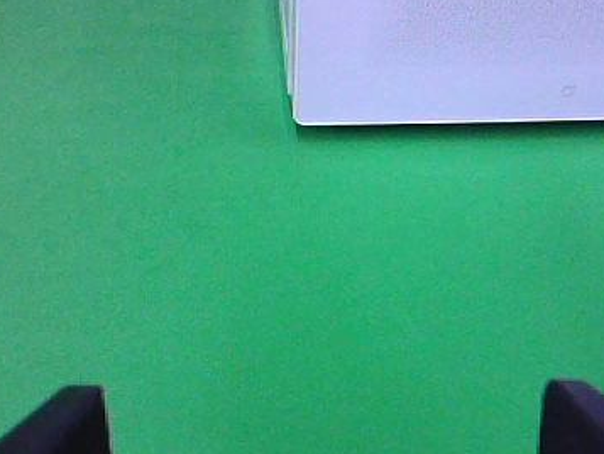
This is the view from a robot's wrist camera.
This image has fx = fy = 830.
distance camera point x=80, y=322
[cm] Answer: 44.5
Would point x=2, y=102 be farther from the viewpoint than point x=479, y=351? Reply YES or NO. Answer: YES
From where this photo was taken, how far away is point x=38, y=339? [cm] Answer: 43.9
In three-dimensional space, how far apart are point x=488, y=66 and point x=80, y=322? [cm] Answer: 28.5
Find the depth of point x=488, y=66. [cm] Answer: 51.6
